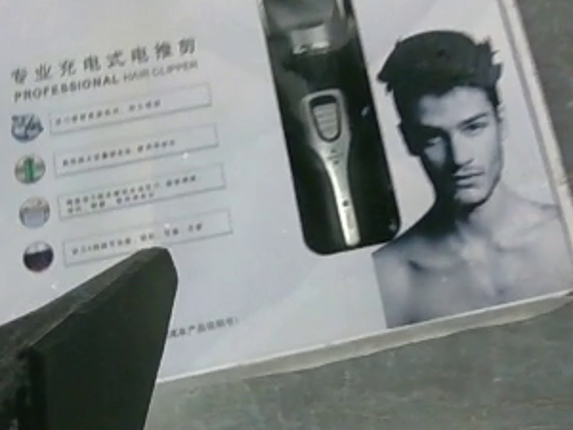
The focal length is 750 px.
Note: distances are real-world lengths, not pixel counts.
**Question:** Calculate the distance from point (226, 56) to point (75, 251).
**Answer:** Around 0.111 meters.

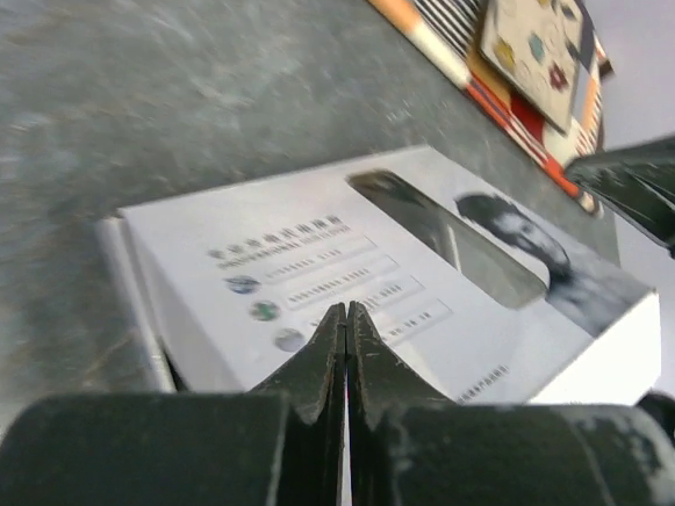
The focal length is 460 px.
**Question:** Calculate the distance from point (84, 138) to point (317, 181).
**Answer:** Around 0.153 meters.

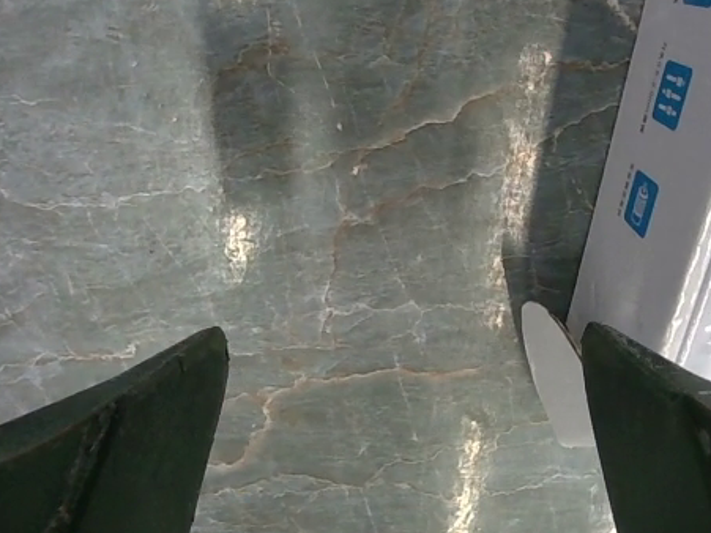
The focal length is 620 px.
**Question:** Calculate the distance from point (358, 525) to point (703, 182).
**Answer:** Around 0.198 meters.

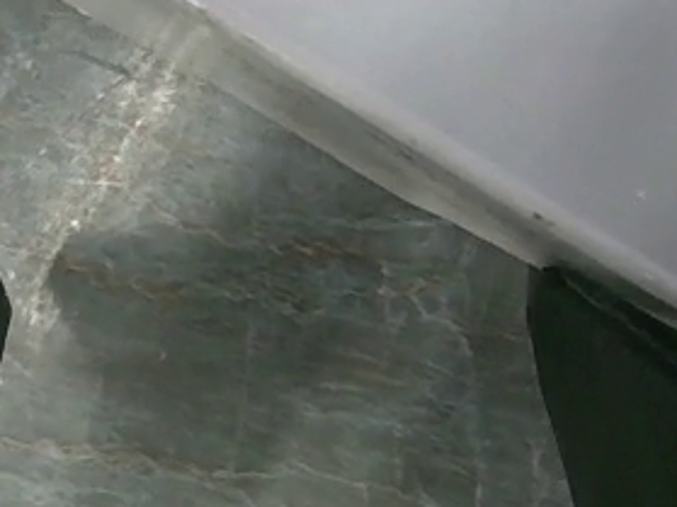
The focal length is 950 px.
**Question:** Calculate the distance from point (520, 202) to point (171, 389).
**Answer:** Around 0.088 meters.

